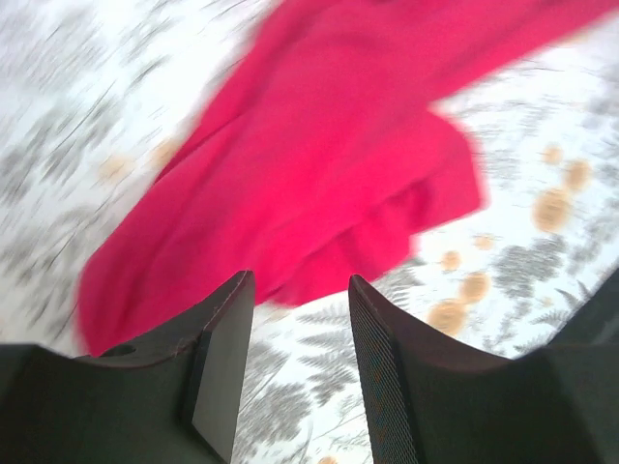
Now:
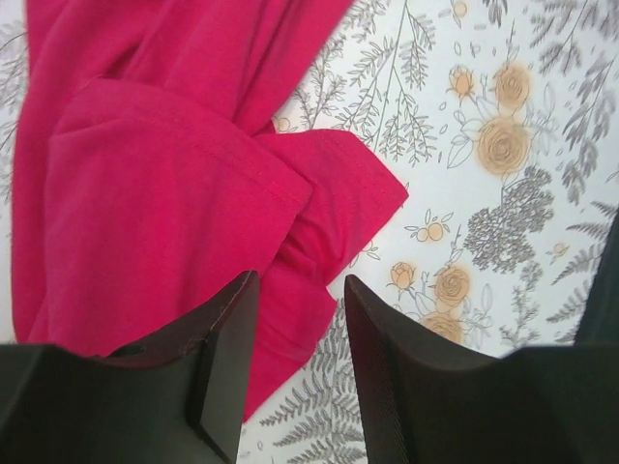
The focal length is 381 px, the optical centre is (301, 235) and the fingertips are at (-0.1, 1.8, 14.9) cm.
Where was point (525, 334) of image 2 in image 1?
[497, 349]
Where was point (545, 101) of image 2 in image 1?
[590, 199]
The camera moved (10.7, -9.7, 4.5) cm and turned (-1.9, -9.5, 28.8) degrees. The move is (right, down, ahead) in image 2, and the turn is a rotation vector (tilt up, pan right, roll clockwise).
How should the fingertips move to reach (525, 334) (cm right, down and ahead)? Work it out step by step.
Match in image 1: (497, 349)
Lens distortion: small
Corrected for the turn = (497, 349) rotated by (1.9, 9.5, -28.8) degrees = (614, 211)
Disparity in y = 211 - 334 = -123 px
Pixels from centre = 211 - 235 = -24 px
Depth = (focal length * move down - pixels from centre * move ahead) / disparity = (381 * (-9.7) - (-24) * 4.5) / (-123) = (-3695.7 - (-108)) / (-123) = -3587.7 / (-123) = 29.2 cm
Right of the camera ~ 17.4 cm
Down from the camera ~ 7.7 cm
Offset = (right, down, depth) - fingertips = (17.4, 7.7, 29.2) - (-0.1, 1.8, 14.9) = (17.5, 5.9, 14.3) cm
Would closing now pinch that exact spot? no
